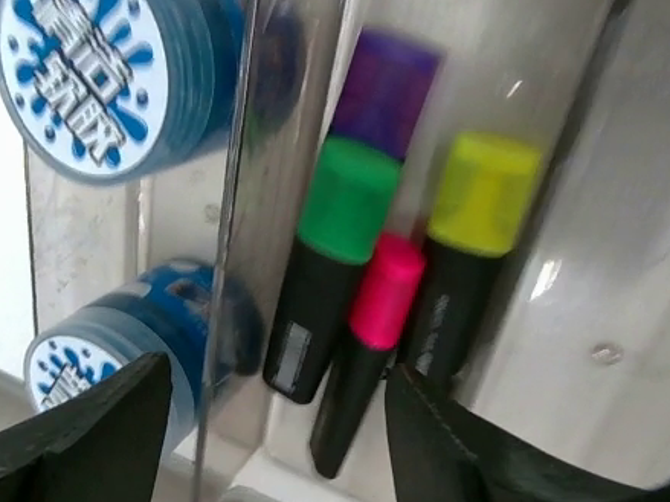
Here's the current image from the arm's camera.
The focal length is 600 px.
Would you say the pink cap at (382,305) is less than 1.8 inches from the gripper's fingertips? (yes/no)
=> No.
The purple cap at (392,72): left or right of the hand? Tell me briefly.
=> Going by the photo, right.
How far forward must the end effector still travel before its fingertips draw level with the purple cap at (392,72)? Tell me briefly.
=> Roughly 3.4 inches.
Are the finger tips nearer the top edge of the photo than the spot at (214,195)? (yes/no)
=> No.
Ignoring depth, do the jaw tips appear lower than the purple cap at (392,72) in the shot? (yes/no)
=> Yes.
